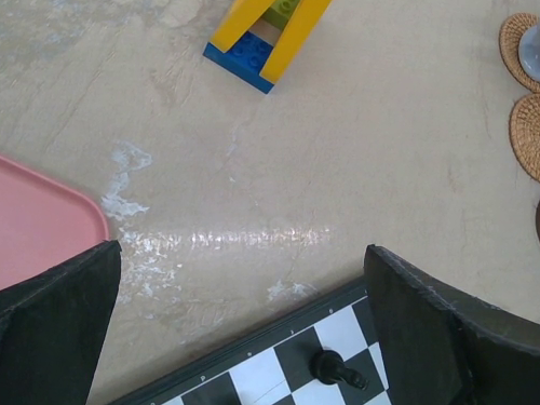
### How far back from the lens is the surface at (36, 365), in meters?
roughly 0.093 m

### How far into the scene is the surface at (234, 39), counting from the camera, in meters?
roughly 0.317 m

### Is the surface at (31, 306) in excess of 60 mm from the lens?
yes

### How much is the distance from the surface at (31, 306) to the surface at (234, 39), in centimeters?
roughly 27.1 cm

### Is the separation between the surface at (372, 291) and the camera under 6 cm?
no

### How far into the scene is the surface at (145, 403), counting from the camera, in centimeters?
roughly 27.5 cm

